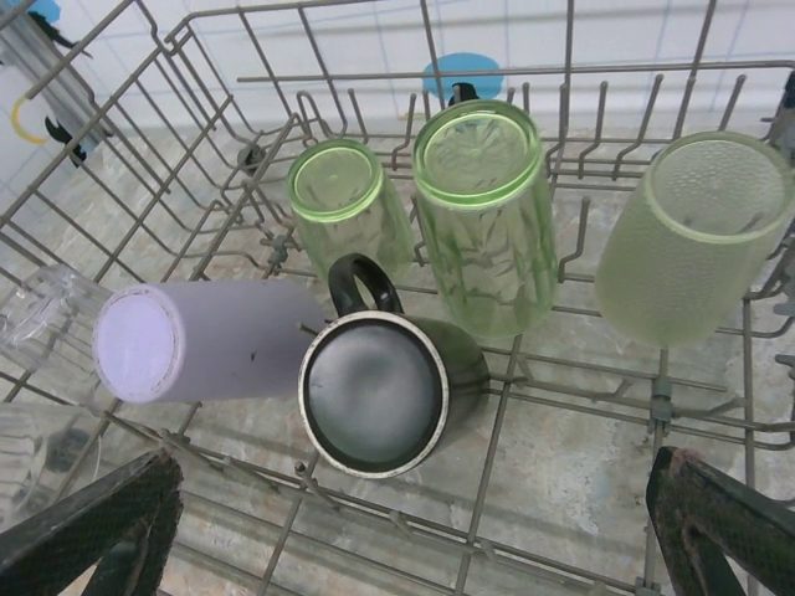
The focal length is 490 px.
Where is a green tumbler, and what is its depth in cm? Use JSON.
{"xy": [485, 201], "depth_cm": 21.8}
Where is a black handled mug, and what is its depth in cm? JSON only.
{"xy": [390, 381], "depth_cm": 23.1}
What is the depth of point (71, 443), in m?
0.310
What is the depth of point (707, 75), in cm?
45.1
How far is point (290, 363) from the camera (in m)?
0.313
